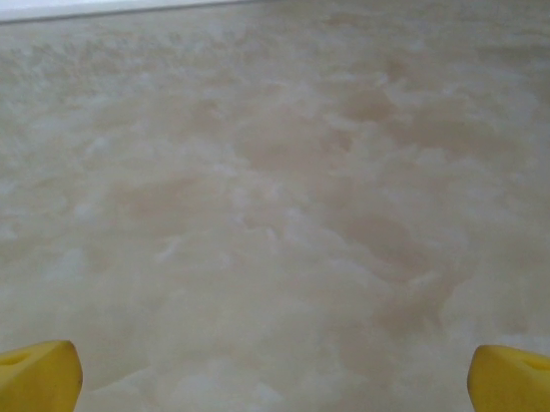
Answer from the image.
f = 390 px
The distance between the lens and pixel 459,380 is 14 centimetres.
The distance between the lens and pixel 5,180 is 23 centimetres.
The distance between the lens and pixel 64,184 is 23 centimetres.
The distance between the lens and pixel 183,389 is 14 centimetres.
